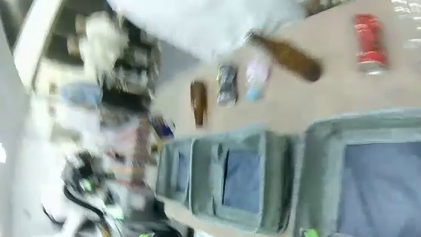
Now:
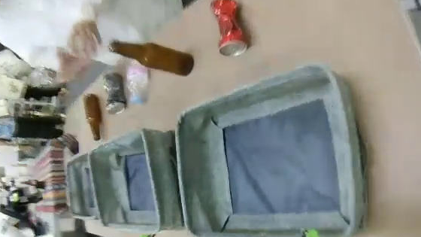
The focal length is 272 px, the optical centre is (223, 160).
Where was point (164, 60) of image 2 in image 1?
[294, 65]
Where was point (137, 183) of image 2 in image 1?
[236, 180]
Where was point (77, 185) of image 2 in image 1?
[167, 167]
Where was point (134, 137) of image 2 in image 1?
[249, 134]
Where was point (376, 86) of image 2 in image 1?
out of view
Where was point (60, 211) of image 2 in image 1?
[135, 187]
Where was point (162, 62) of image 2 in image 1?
[292, 66]
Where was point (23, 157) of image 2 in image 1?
[104, 128]
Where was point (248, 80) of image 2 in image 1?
[377, 103]
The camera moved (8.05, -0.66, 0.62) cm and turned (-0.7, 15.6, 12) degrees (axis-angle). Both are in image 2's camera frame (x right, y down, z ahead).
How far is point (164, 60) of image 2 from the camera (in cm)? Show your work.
In image 1: (294, 65)
Lens distortion: too large to triangulate
Depth by eye: about 53.0 cm
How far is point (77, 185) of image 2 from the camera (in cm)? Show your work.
In image 1: (167, 167)
Lens distortion: too large to triangulate
Depth by eye: about 95.0 cm
